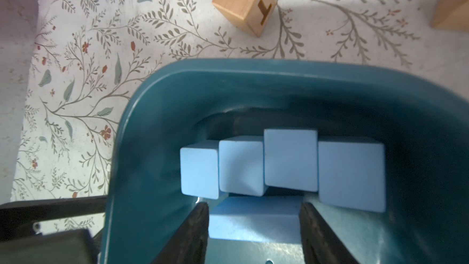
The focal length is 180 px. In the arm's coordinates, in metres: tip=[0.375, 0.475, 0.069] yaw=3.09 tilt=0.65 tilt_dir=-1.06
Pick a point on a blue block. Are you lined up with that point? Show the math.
Blue block: pixel (253, 222)
Where the gripper would land if lowered vertically: (263, 204)
Error right in the picture: about -0.005 m
Error up in the picture: about -0.009 m
Picture right, in the arm's axes = (cos(yaw), sin(yaw)) = (cos(3.09), sin(3.09)) = (-0.999, 0.052)
Picture up, in the arm's axes = (-sin(yaw), cos(yaw)) = (-0.052, -0.999)
Move = error right * picture right + error up * picture up = -0.005 * (-0.999, 0.052) + (-0.009) * (-0.052, -0.999) = (0.005, 0.009) m
Target = tip + move = (0.375, 0.475) + (0.005, 0.009) = (0.380, 0.484) m
Distance to move = sqrt(0.005^2 + 0.009^2) = 0.010 m
Lined up (within 0.02 m)? 0.010 < 0.02, so yes
